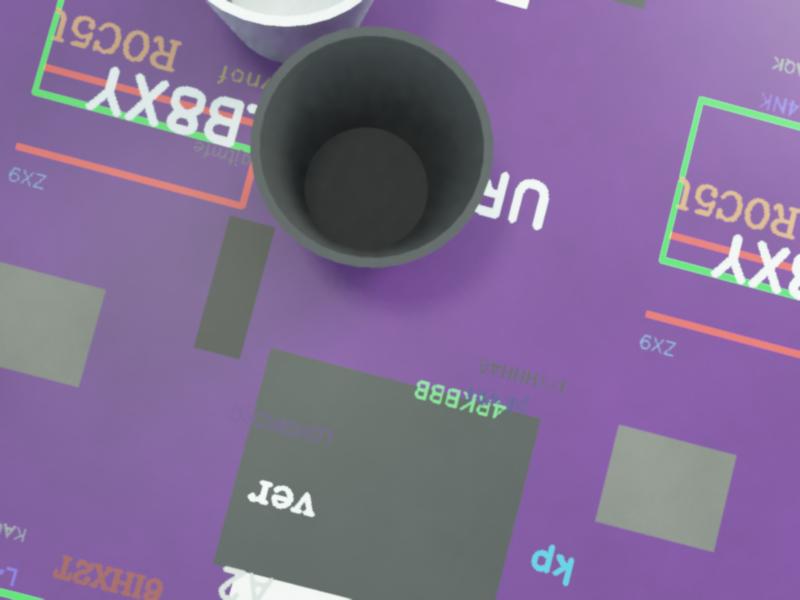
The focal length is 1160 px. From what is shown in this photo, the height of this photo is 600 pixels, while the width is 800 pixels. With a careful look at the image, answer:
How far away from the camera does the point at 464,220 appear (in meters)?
0.363

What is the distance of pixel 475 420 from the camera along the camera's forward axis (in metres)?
0.447

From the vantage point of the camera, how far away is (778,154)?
1.508 ft

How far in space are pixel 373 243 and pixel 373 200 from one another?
1.7cm

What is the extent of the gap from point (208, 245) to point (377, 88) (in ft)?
0.303

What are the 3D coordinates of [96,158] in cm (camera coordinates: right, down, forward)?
(-11.6, -5.4, 44.6)

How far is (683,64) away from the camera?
46.0cm

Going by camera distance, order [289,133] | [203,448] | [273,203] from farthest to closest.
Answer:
[203,448] > [289,133] > [273,203]

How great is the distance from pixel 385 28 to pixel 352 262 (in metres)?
0.075

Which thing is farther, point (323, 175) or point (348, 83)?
point (323, 175)

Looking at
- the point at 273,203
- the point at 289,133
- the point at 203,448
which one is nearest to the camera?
the point at 273,203

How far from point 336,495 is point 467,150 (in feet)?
0.472

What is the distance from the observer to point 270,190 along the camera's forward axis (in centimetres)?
36.4

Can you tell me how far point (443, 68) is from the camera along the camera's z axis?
0.370m

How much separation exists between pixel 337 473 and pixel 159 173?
134 millimetres

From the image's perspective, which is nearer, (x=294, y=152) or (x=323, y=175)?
(x=294, y=152)

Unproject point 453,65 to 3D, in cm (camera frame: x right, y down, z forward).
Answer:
(1.7, -7.4, 36.6)

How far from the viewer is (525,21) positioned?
1.502 ft

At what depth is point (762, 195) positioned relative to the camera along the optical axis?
0.458 meters

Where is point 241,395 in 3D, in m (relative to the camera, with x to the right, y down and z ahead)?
(-0.060, 0.036, 0.443)

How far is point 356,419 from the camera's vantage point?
444 mm

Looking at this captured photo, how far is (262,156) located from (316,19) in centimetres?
4.6

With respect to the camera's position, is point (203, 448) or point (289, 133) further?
point (203, 448)
